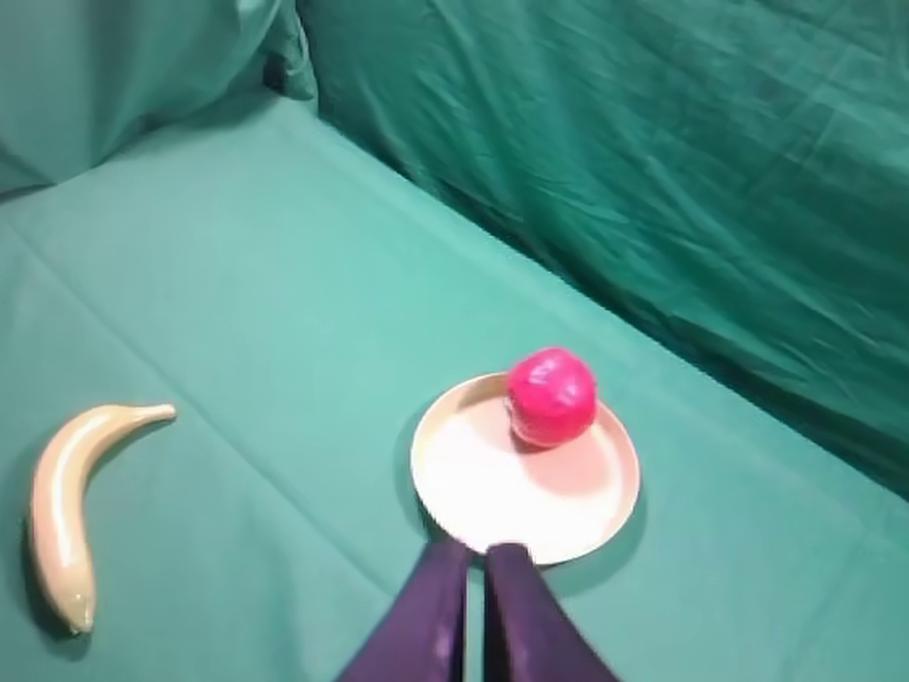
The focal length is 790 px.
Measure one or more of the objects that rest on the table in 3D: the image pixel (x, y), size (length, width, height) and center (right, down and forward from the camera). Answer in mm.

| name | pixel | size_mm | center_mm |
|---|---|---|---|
| yellow banana | [60, 547] | [186, 75, 34] | [-274, 124, 601] |
| red round object | [551, 393] | [68, 61, 85] | [74, 61, 645] |

